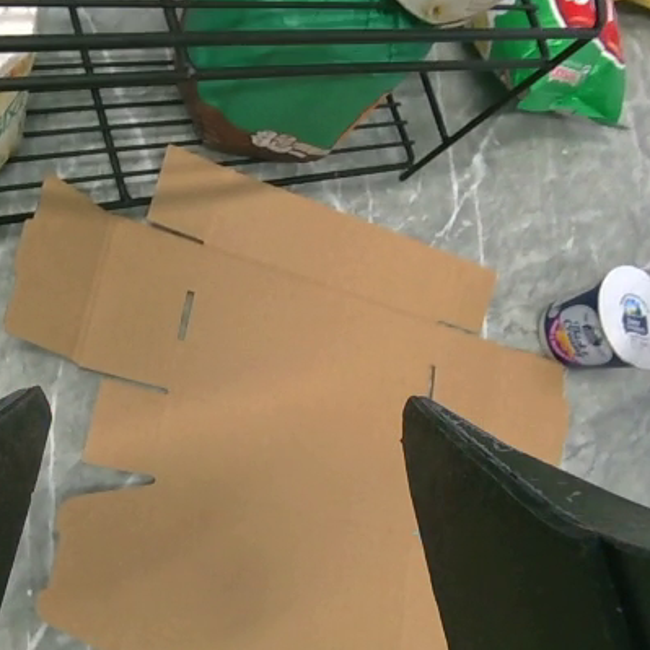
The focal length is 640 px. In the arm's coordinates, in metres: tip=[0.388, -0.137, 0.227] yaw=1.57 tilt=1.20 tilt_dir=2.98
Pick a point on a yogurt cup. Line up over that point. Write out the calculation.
Yogurt cup: pixel (616, 326)
Spot straight below the gripper: (83, 468)
Gap right in the picture ≈ 0.330 m
Gap up in the picture ≈ 0.101 m
Picture right, in the arm's axes = (cos(yaw), sin(yaw)) = (cos(1.57), sin(1.57)) = (0.001, 1.000)
Picture up, in the arm's axes = (-sin(yaw), cos(yaw)) = (-1.000, 0.001)
Move = gap right · picture right + gap up · picture up = 0.330 · (0.001, 1.000) + 0.101 · (-1.000, 0.001) = (-0.101, 0.330) m
New position = tip + move = (0.388, -0.137) + (-0.101, 0.330) = (0.287, 0.193) m
Distance to move = √((-0.101)² + 0.330²) = 0.345 m
Lined up before moving (within 0.02 m)? 0.345 ≥ 0.02, so no
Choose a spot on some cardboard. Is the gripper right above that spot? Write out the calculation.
Cardboard: pixel (266, 564)
Spot straight below the gripper: (83, 468)
Gap right in the picture ≈ 0.106 m
Gap up in the picture ≈ -0.049 m
Picture right, in the arm's axes = (cos(yaw), sin(yaw)) = (cos(1.57), sin(1.57)) = (0.001, 1.000)
Picture up, in the arm's axes = (-sin(yaw), cos(yaw)) = (-1.000, 0.001)
Move = gap right · picture right + gap up · picture up = 0.106 · (0.001, 1.000) + (-0.049) · (-1.000, 0.001) = (0.049, 0.106) m
New position = tip + move = (0.388, -0.137) + (0.049, 0.106) = (0.437, -0.031) m
Distance to move = √(0.049² + 0.106²) = 0.117 m
Lined up (within 0.02 m)? 0.117 ≥ 0.02, so no
